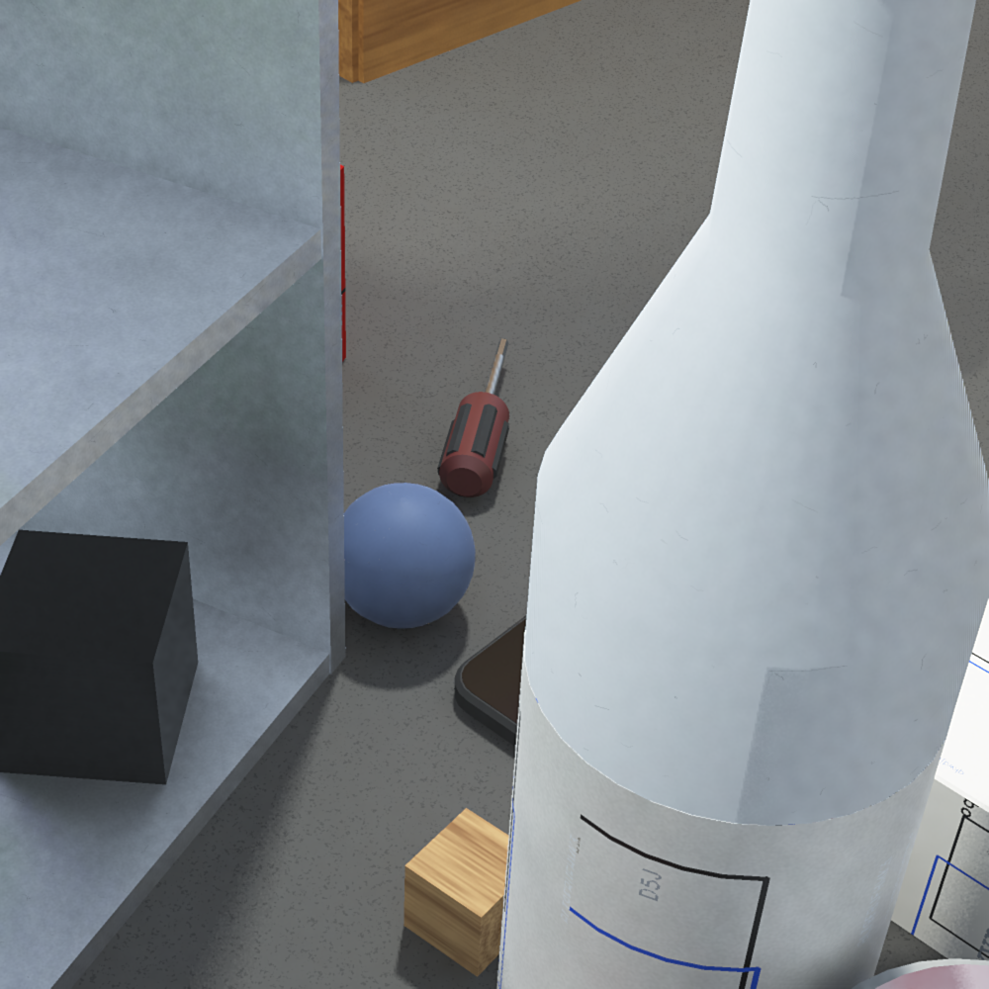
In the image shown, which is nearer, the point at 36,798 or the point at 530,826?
the point at 530,826

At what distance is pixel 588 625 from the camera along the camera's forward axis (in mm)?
278

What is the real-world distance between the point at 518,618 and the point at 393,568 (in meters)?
0.052

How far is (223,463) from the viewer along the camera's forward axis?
484 mm

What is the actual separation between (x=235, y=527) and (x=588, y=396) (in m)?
0.231

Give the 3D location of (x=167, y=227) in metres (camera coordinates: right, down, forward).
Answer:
(-0.077, -0.062, 0.417)

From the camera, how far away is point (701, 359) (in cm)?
25.7

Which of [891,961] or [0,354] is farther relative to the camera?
[891,961]

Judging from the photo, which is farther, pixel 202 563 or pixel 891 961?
pixel 202 563

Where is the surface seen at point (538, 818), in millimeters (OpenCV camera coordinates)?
(8, 58, 318)

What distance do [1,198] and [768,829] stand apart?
24.6cm

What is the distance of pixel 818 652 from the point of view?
0.262 meters

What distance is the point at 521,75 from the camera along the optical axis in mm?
811

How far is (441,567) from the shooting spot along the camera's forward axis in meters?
0.506

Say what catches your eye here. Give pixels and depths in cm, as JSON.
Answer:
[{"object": "screwdriver", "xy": [477, 437], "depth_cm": 57.4}, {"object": "ball", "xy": [405, 555], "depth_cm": 50.3}]

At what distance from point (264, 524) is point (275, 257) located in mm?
104

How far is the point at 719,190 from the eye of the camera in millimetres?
253

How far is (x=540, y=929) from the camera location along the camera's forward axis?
0.332 meters
